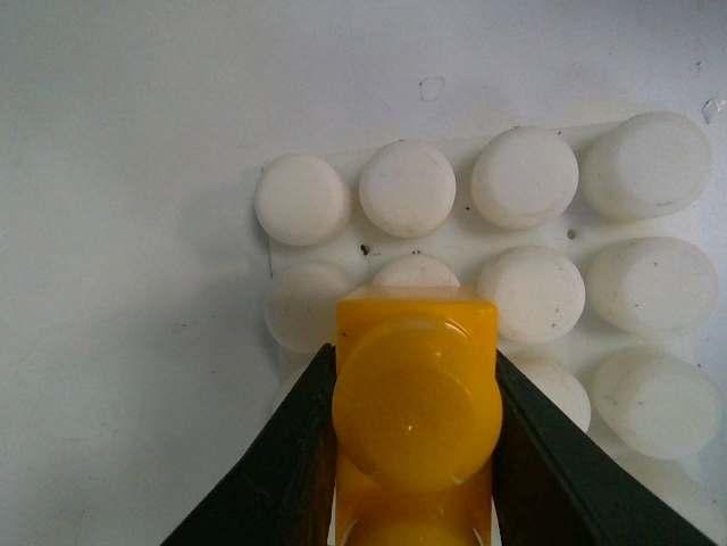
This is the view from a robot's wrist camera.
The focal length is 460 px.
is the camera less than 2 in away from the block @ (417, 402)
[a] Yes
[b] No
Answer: b
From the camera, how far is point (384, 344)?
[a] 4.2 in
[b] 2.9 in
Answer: b
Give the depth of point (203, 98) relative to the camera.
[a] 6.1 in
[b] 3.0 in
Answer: a
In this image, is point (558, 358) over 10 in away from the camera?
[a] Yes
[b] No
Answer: b
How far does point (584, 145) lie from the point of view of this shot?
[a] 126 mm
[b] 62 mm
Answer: a
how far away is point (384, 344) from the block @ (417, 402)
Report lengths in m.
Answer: 0.010 m
